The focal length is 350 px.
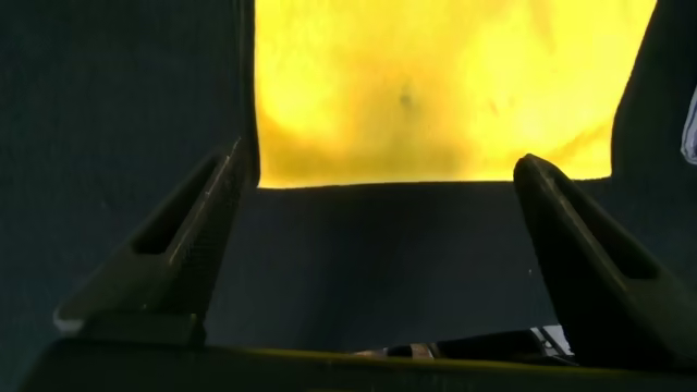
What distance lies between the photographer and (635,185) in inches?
12.99

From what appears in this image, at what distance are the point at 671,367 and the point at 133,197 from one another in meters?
0.275

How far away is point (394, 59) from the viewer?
232 millimetres

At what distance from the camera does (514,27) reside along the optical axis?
0.771ft

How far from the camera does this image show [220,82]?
0.226 m

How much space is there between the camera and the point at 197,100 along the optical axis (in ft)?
0.748

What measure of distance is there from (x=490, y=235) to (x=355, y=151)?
0.515 ft

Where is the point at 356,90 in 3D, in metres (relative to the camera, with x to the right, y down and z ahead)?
(0.010, -0.070, 0.237)

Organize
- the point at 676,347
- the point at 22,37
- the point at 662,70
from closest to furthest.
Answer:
the point at 676,347 < the point at 22,37 < the point at 662,70

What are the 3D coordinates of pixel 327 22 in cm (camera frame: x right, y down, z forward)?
(-0.9, -10.7, 21.8)

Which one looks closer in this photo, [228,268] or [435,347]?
[228,268]

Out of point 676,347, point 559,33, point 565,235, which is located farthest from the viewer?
point 559,33

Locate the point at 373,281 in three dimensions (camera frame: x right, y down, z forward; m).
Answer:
(0.028, 0.078, 0.314)

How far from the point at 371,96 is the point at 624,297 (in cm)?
19.1

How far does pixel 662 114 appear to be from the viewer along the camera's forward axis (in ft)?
0.999

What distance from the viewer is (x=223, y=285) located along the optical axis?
28.6 cm

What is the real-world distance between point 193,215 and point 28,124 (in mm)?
199

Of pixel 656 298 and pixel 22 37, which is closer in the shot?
pixel 656 298

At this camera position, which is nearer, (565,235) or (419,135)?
(565,235)

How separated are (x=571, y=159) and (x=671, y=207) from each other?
0.158 m

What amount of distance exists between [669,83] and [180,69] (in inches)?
15.15

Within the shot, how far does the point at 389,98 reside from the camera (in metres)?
0.243

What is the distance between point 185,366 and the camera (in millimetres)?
53
